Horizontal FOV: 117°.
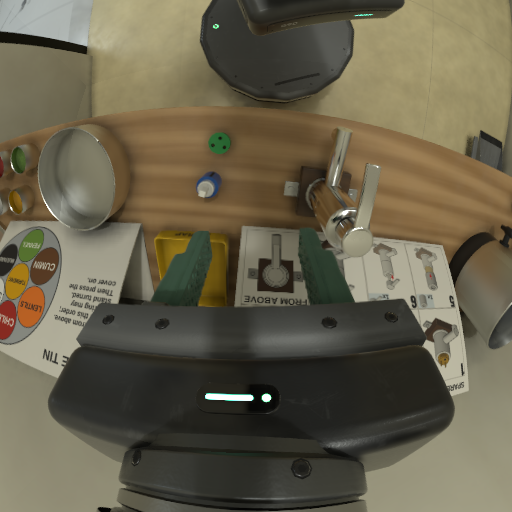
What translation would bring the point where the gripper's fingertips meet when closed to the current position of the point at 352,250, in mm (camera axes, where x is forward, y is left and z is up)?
(80, -99, -3)

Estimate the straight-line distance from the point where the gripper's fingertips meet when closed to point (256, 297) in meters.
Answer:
0.21

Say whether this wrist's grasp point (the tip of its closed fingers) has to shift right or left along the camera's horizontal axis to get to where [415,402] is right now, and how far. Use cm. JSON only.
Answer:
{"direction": "right", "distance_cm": 3.8}

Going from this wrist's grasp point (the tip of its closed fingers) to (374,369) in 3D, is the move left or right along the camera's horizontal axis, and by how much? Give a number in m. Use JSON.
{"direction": "right", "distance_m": 0.030}

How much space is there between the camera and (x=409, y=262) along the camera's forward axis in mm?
407

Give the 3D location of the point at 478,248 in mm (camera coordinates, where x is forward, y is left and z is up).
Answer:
(393, -482, 16)

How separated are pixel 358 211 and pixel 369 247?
0.137 feet

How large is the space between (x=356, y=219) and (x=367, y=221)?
0.039ft

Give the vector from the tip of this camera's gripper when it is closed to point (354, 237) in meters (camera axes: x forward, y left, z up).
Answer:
(0.073, -0.099, 0.010)

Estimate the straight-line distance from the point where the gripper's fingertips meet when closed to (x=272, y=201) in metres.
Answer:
0.26

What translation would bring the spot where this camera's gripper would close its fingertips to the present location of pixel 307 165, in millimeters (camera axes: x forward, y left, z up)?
(210, -82, 134)

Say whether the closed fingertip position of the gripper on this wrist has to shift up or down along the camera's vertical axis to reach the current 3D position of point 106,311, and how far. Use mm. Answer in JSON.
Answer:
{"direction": "down", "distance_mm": 28}

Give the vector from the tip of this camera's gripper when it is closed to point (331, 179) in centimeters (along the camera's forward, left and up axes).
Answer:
(16.1, -10.5, 9.6)

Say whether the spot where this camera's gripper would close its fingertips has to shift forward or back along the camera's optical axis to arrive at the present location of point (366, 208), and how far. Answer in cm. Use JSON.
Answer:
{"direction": "forward", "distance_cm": 5.9}

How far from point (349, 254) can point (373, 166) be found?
0.09 metres

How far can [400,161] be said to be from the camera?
0.36 meters

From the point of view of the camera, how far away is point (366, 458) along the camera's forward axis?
0.04 metres

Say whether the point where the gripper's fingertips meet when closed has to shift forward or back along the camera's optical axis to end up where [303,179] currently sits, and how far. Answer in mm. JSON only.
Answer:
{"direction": "forward", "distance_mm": 203}

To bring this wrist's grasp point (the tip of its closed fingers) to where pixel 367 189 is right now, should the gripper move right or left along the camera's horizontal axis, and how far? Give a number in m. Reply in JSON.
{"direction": "right", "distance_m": 0.105}

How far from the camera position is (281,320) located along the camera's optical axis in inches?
2.84
